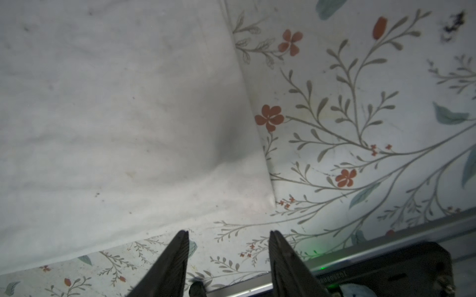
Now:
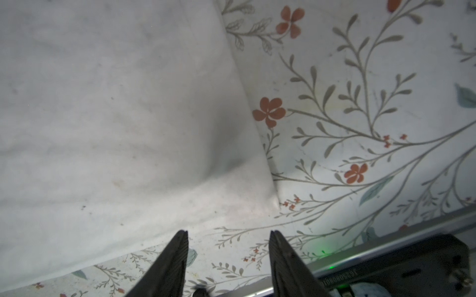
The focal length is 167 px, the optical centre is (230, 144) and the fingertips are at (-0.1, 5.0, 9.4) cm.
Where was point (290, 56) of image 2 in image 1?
[289, 71]
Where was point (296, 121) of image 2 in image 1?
[293, 127]
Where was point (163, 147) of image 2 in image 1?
[173, 143]
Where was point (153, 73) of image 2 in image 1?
[170, 78]
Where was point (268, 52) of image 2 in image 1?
[270, 67]
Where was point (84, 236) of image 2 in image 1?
[94, 222]
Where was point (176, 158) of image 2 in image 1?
[184, 153]
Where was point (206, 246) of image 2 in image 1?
[206, 239]
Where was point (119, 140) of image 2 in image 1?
[135, 135]
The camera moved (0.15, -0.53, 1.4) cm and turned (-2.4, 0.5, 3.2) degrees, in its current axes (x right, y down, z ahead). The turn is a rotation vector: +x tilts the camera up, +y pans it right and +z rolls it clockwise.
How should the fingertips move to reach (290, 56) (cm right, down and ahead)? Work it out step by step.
Same point in image 1: (289, 71)
Lens distortion: small
Without the rotation = (289, 71) rotated by (2.4, -0.5, -3.2) degrees = (284, 60)
Parallax in x = 284 - 290 = -6 px, too small to triangulate
Depth by eye ~ 9.6 cm
Right of the camera ~ 3.5 cm
Down from the camera ~ -4.8 cm
Offset = (right, down, depth) - fingertips = (3.5, -4.8, 9.6) - (-0.1, 5.0, 9.4) = (3.6, -9.8, 0.2) cm
Would the fingertips close on that exact spot? no
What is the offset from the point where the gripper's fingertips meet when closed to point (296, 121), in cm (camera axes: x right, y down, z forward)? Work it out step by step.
Same point in image 1: (293, 127)
Lens distortion: small
Without the rotation = (293, 127) rotated by (2.4, -0.5, -3.2) degrees = (290, 117)
Parallax in x = 290 - 296 = -6 px, too small to triangulate
Depth by eye ~ 10.8 cm
Right of the camera = (x - centre x) * depth / focal length = (296 - 230) * 10.8 / 167 = 4.3 cm
Down from the camera = (y - centre y) * depth / focal length = (121 - 144) * 10.8 / 167 = -1.5 cm
Offset = (right, down, depth) - fingertips = (4.3, -1.5, 10.8) - (-0.1, 5.0, 9.4) = (4.4, -6.5, 1.4) cm
Would the fingertips close on that exact spot? no
